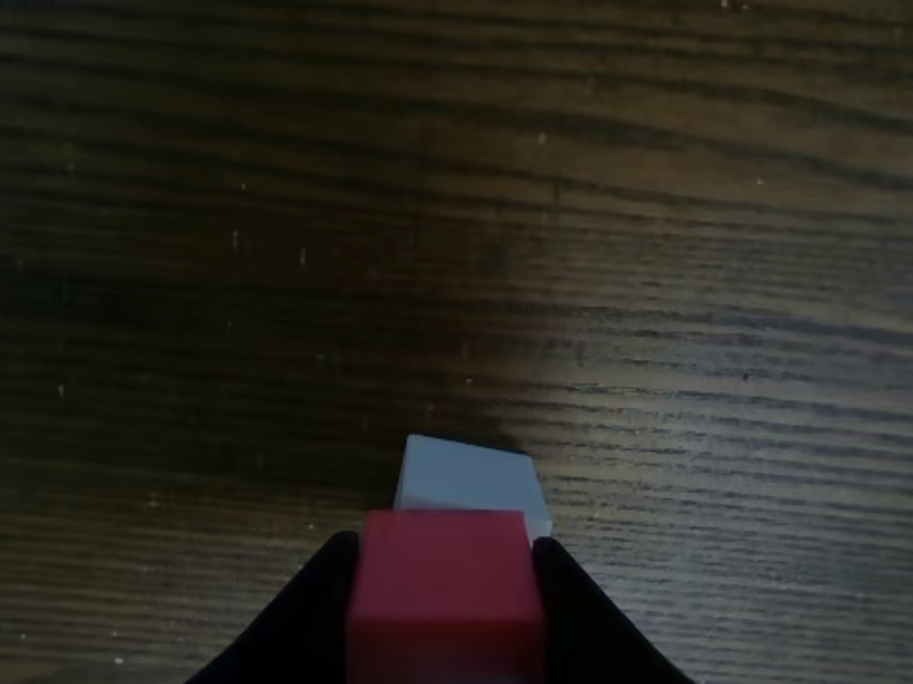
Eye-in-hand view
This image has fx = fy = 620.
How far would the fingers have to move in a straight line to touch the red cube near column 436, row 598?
19 mm
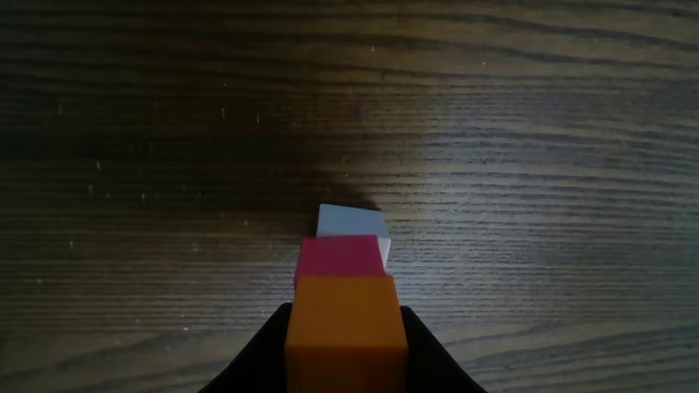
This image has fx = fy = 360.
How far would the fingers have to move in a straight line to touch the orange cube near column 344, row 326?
19 mm
